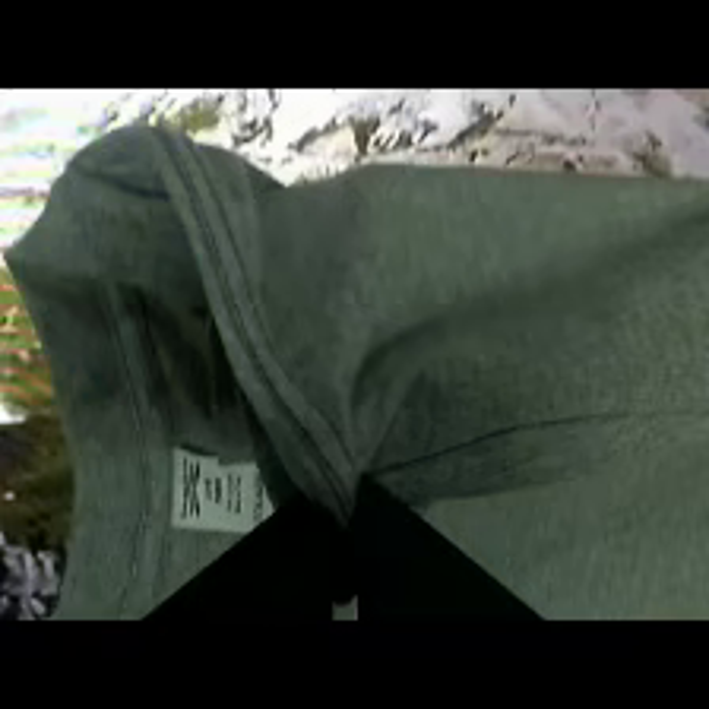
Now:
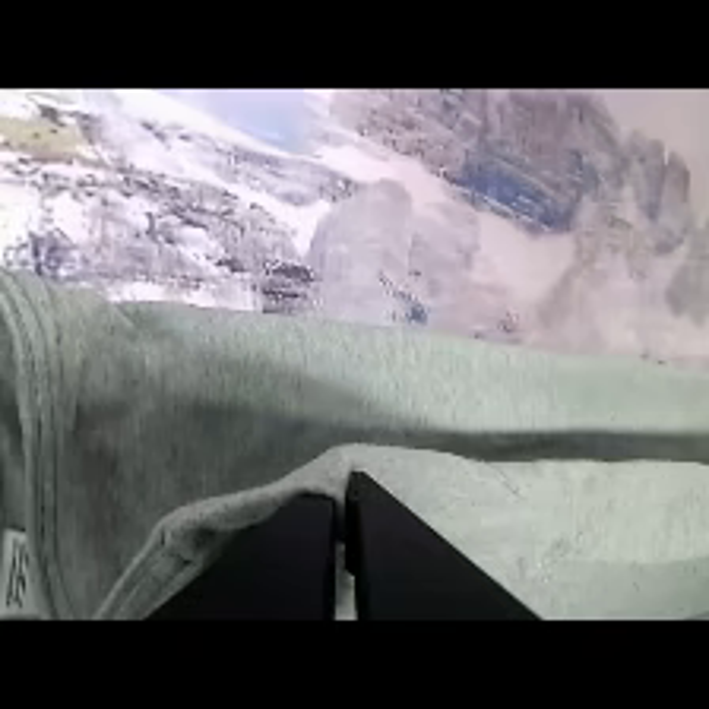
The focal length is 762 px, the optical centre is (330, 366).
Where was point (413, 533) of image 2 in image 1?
on the gripper
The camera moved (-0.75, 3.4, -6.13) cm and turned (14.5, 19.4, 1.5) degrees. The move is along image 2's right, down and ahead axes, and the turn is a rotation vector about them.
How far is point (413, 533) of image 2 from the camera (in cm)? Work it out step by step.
Same point in image 1: it moves with the camera, so can't triangulate
Estimated depth ≈ 13.2 cm
